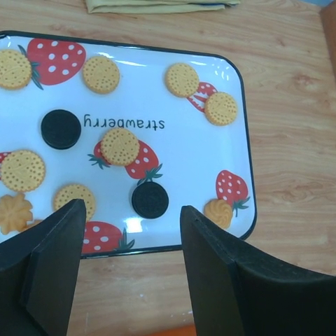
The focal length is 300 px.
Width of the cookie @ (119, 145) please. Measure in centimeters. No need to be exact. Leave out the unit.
5
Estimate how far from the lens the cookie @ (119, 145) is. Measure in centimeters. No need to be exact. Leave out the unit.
37
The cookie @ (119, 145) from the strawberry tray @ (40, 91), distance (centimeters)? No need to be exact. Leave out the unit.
12
